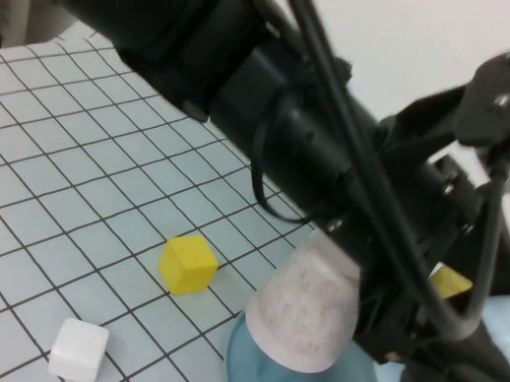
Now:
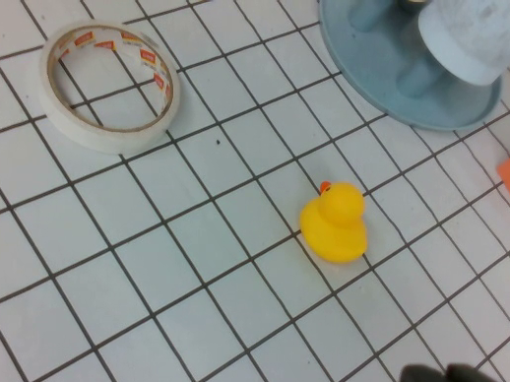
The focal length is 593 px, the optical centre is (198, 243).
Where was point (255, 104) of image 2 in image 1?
out of view
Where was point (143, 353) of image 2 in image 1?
out of view
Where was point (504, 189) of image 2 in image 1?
out of view
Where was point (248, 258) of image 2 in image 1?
out of view
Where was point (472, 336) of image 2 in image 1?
out of view
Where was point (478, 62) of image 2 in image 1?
out of view
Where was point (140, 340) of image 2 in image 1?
out of view
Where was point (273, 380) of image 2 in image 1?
out of view
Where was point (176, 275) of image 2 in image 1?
out of view
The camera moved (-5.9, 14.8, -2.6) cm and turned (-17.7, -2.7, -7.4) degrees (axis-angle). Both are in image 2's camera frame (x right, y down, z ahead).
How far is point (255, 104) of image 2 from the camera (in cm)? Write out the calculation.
Same point in image 1: out of view, so can't triangulate
Estimated depth ≈ 42.7 cm
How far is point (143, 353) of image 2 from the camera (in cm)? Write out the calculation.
Same point in image 1: out of view, so can't triangulate
Estimated depth ≈ 33.3 cm
